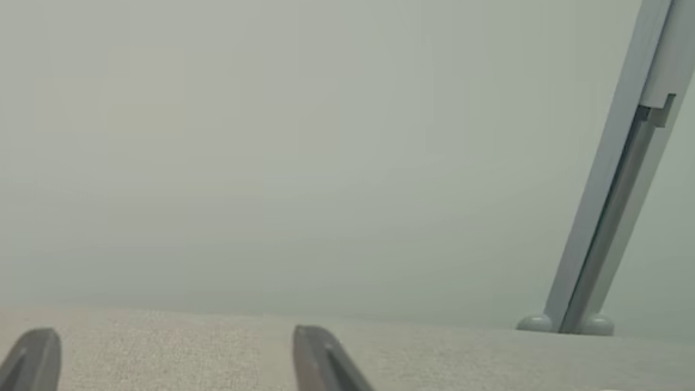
In the comparison between the spot at (622, 252) and the spot at (75, 373), the closer to the camera is the spot at (75, 373).
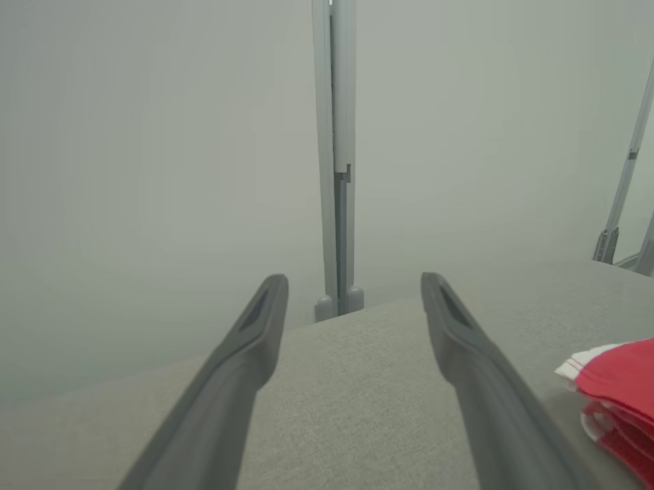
In the comparison between the spot at (644, 438) and the spot at (335, 131), the closer to the camera is the spot at (644, 438).
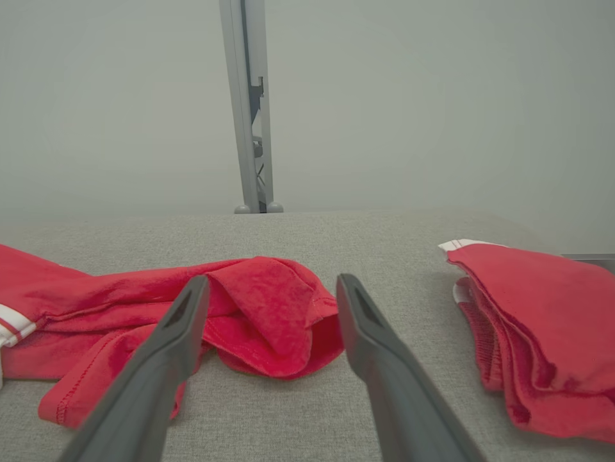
In the comparison between the spot at (476, 325) and the spot at (330, 315), the closer to the camera is the spot at (330, 315).
